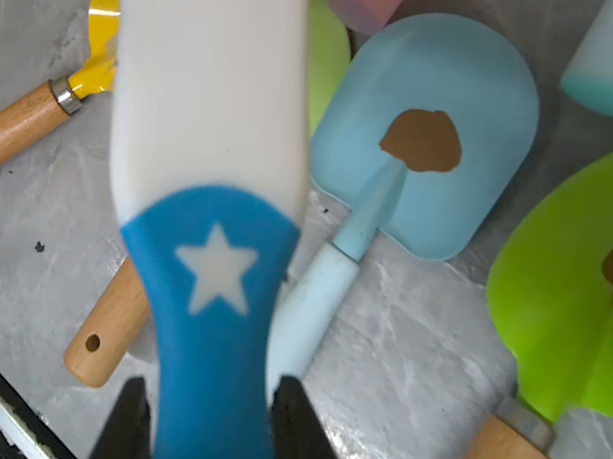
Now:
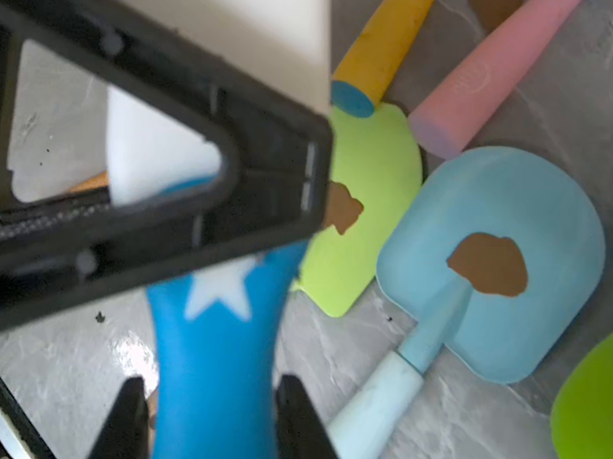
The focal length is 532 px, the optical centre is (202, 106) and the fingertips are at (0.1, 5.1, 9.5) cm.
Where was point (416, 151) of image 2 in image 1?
[342, 31]
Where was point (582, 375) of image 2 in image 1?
[518, 242]
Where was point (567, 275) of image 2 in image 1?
[501, 141]
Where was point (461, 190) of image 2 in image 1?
[390, 66]
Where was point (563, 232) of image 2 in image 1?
[496, 97]
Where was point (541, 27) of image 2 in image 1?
out of view
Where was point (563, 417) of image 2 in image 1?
[500, 286]
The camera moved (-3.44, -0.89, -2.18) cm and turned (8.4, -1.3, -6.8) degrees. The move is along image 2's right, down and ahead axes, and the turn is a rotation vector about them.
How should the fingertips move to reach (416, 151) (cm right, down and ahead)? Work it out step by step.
In image 1: (342, 31)
Lens distortion: small
With the camera's turn undone = (342, 31) rotated by (-8.4, 1.3, 6.8) degrees = (357, 127)
Disparity in x = 357 - 416 = -59 px
Pixels from centre = 357 - 202 = 155 px
Depth = (focal length · move right - pixels from centre · move ahead) / disparity = (532 · (-3.44) - 155 · (-2.18)) / (-59) = (-1830.08 - (-337.9)) / (-59) = -1492.18 / (-59) = 25.3 cm
Right of the camera = (x - centre x) · depth / focal length = (416 - 202) · 25.3 / 532 = 10.2 cm
Down from the camera = (y - centre y) · depth / focal length = (151 - 106) · 25.3 / 532 = 2.1 cm
From the fingertips = (right, down, depth) - fingertips = (10.2, 2.1, 25.3) - (0.1, 5.1, 9.5) = (10.1, -3.0, 15.8) cm
Would the fingertips close on that exact spot? no
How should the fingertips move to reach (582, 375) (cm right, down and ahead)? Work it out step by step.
In image 1: (518, 242)
Lens distortion: small
With the camera's turn undone = (518, 242) rotated by (-8.4, 1.3, 6.8) degrees = (529, 372)
Disparity in x = 529 - 582 = -53 px
Pixels from centre = 529 - 202 = 327 px
Depth = (focal length · move right - pixels from centre · move ahead) / disparity = (532 · (-3.44) - 327 · (-2.18)) / (-53) = (-1830.08 - (-712.86)) / (-53) = -1117.22 / (-53) = 21.1 cm
Right of the camera ≈ 15.1 cm
Down from the camera ≈ 10.0 cm
From the fingertips = (right, down, depth) - fingertips = (15.1, 10.0, 21.1) - (0.1, 5.1, 9.5) = (15.0, 4.9, 11.6) cm
Would the fingertips close on that exact spot? no
